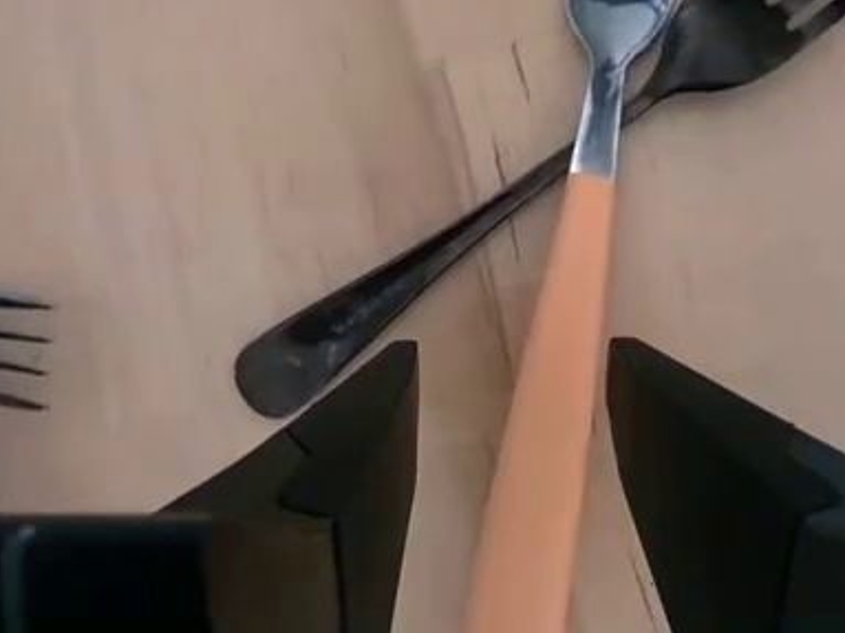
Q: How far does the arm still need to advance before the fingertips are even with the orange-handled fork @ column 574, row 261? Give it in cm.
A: 3.9 cm
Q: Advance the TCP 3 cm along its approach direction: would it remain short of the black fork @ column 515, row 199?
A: Yes
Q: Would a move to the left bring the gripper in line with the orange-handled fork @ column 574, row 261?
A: No
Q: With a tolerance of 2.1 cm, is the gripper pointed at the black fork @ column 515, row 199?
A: Yes
